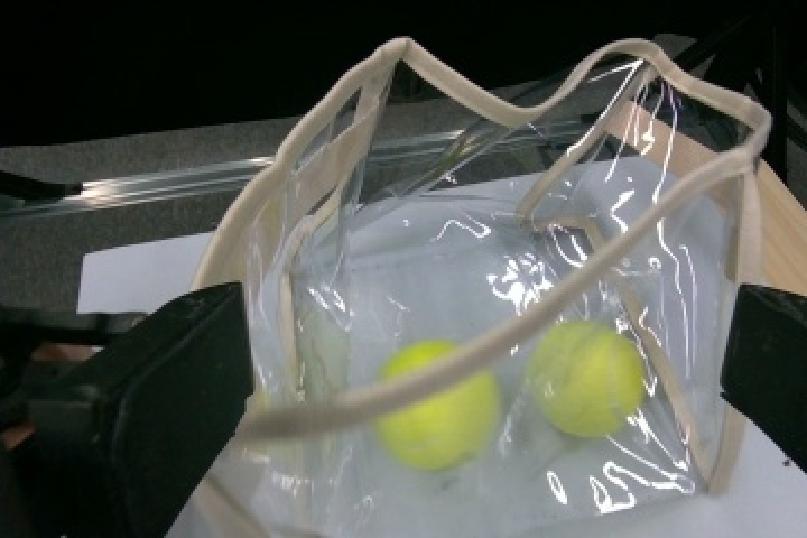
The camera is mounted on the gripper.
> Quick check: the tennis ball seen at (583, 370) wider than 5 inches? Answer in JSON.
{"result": false}
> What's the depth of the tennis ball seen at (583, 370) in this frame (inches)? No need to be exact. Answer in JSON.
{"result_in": 11}
